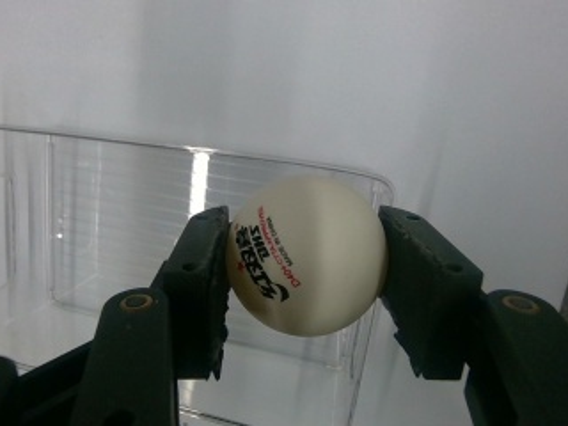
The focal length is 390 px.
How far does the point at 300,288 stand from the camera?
7.5cm

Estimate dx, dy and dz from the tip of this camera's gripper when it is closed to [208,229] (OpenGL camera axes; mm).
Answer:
(-22, 4, 27)

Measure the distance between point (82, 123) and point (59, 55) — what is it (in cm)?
5.2

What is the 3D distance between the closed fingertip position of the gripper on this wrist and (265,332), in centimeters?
21.5

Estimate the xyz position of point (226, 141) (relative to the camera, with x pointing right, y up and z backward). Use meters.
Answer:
(-0.042, 0.052, -0.280)

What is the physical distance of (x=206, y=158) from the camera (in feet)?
0.930

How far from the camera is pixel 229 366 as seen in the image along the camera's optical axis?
321 millimetres

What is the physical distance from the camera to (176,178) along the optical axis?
0.954 feet

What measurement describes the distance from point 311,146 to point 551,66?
0.500 ft

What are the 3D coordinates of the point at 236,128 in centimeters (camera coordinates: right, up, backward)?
(-3.4, 6.1, -27.6)

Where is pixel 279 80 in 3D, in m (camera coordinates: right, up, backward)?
(-0.003, 0.091, -0.264)

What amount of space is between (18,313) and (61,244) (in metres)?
0.090

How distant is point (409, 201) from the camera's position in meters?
0.269

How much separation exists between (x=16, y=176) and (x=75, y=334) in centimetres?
14.8

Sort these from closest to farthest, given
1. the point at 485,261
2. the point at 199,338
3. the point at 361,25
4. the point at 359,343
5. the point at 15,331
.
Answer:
1. the point at 199,338
2. the point at 361,25
3. the point at 485,261
4. the point at 359,343
5. the point at 15,331

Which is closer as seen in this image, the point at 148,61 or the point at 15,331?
the point at 148,61

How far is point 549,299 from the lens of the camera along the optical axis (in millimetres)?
269

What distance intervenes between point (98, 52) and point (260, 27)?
0.124 metres

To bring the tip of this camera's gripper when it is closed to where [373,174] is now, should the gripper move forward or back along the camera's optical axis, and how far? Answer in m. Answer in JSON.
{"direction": "forward", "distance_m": 0.154}

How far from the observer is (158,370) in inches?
2.03

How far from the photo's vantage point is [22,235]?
326 millimetres

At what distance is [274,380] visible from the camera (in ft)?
1.042

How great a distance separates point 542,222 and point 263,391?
9.61 inches

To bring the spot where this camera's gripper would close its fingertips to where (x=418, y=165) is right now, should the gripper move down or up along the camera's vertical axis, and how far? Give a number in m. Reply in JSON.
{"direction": "up", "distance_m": 0.039}

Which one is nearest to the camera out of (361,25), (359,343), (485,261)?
(361,25)

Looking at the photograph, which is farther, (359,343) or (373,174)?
(359,343)

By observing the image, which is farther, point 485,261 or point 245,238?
point 485,261
